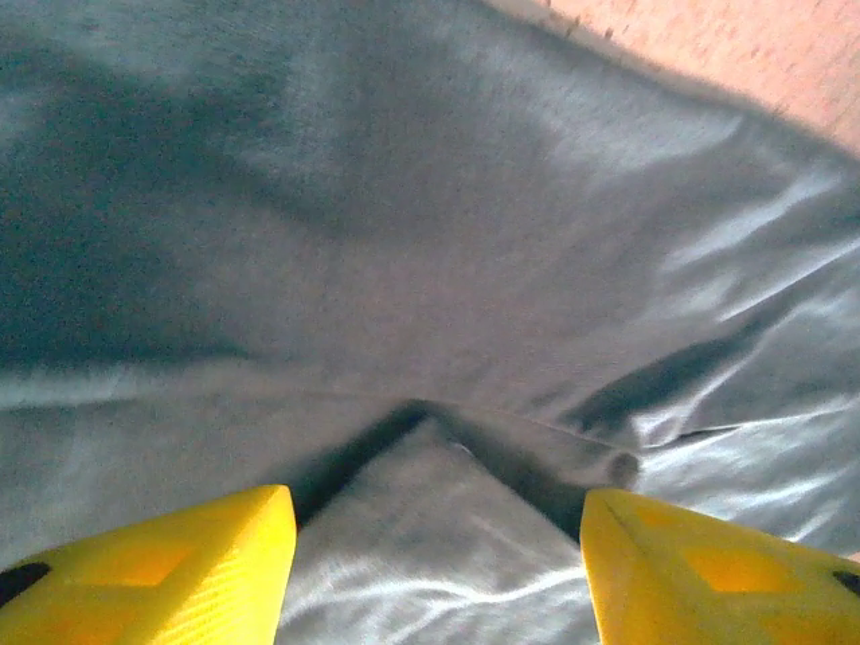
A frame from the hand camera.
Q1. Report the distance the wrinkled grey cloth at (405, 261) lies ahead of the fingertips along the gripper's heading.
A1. That'd be 0.072 meters.

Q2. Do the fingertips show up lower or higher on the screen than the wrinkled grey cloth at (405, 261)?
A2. The fingertips are lower in the shot.

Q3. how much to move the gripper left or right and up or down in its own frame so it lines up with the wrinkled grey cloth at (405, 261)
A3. It's 0.010 meters to the left and 0.021 meters up in the gripper's frame.

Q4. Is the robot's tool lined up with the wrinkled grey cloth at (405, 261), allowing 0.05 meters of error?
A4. Yes.

